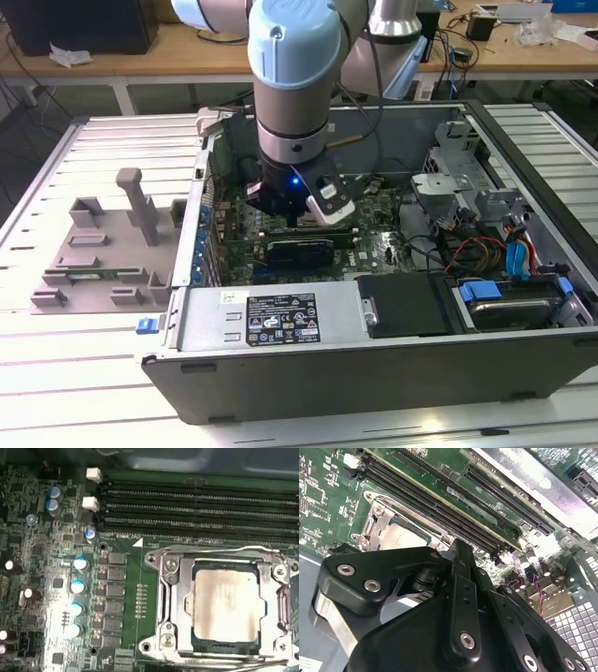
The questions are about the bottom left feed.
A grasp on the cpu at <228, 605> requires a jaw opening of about 4.5 centimetres.
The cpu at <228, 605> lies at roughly 19.2 centimetres from the camera.
